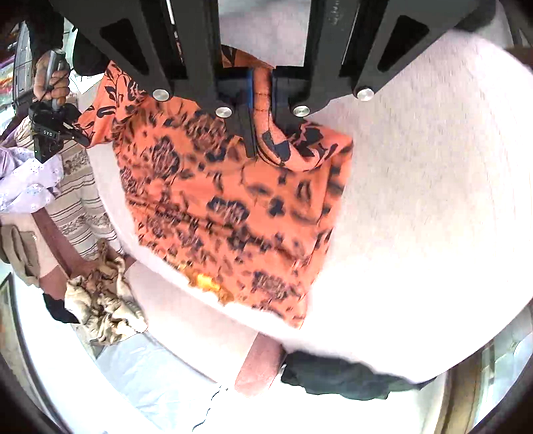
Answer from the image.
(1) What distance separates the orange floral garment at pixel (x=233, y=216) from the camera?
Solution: The orange floral garment at pixel (x=233, y=216) sits about 26.3 centimetres away.
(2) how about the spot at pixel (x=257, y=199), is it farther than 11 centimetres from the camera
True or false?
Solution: true
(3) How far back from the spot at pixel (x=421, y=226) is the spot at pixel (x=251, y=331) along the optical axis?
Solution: 38.5 centimetres more distance.
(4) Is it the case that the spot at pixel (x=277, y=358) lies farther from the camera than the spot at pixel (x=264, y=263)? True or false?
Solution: true
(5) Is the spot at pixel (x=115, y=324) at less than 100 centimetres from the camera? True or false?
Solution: true
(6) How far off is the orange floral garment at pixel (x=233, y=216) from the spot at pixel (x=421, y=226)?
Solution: My estimate is 22.6 centimetres.
